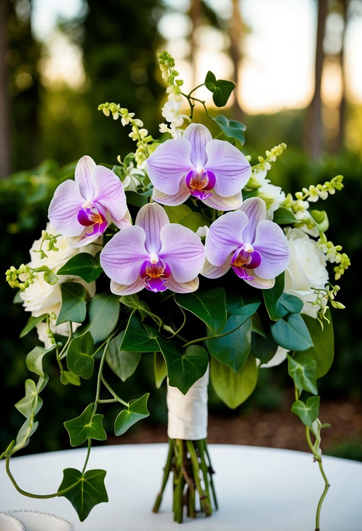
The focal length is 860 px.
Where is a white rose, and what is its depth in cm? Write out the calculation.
Pixel: (304, 269)
Edges: (300, 229), (310, 316)
Size in pixels = √((310 - 300)² + (316 - 229)²) = 88 px
True size ≈ 8.5 cm
Depth = focal length × true size / size in pixels = 860 × 8.5 / 88 = 83.1 cm
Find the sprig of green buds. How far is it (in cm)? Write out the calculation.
Pixel: (320, 190)
Edges: (297, 198), (342, 182)
Size in pixels = √((342 - 297)² + (198 - 182)²) = 48 px
True size ≈ 4.7 cm
Depth = focal length × true size / size in pixels = 860 × 4.7 / 48 = 84.2 cm
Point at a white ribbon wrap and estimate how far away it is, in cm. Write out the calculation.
Pixel: (188, 411)
Edges: (182, 439), (207, 366)
Size in pixels = √((207 - 182)² + (439 - 366)²) = 77 px
True size ≈ 7.9 cm
Depth = focal length × true size / size in pixels = 860 × 7.9 / 77 = 88.2 cm
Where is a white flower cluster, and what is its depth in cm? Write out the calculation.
Pixel: (49, 293)
Edges: (46, 347), (62, 236)
Size in pixels = √((62 - 46)² + (347 - 236)²) = 112 px
True size ≈ 11.0 cm
Depth = focal length × true size / size in pixels = 860 × 11.0 / 112 = 84.5 cm
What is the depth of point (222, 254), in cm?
78.2
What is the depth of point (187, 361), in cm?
78.8
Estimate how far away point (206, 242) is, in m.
0.773
